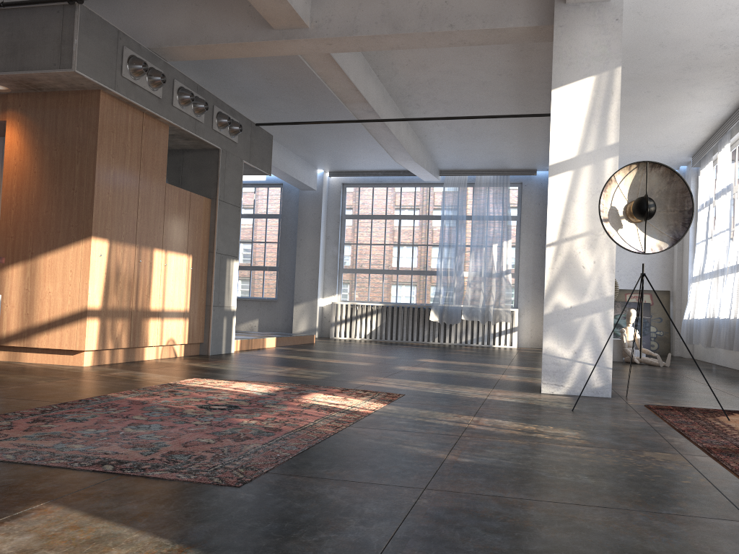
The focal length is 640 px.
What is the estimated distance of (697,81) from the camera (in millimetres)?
8703

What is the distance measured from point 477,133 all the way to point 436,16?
18.2 feet

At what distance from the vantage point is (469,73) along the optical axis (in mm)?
8734

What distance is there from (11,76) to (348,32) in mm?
3204

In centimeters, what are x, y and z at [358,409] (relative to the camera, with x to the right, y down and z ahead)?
(-25, 77, 418)

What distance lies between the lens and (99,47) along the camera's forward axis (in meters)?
6.07

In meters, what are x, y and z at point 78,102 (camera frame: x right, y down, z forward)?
(-3.14, -1.86, 6.30)

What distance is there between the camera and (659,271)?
1381 centimetres

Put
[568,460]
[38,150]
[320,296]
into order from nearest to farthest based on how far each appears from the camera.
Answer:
[568,460], [38,150], [320,296]

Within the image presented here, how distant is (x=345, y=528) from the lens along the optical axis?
6.20 feet

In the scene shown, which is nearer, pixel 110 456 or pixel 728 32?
pixel 110 456

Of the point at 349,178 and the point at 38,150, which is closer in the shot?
the point at 38,150

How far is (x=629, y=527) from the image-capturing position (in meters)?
2.01

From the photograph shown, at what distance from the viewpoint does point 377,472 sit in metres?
2.57

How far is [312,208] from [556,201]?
10.2 meters

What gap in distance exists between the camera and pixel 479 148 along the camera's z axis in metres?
12.6

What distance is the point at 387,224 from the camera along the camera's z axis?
15.2 metres

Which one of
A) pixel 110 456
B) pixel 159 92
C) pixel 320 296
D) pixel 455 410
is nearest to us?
pixel 110 456

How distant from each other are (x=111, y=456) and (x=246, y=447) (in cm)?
56

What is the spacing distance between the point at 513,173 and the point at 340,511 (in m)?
13.0

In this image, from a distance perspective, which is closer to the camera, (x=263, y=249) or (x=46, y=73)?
(x=46, y=73)

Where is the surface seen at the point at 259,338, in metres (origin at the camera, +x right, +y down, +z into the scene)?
(-2.17, 0.76, 10.12)

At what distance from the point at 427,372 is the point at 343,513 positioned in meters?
5.14
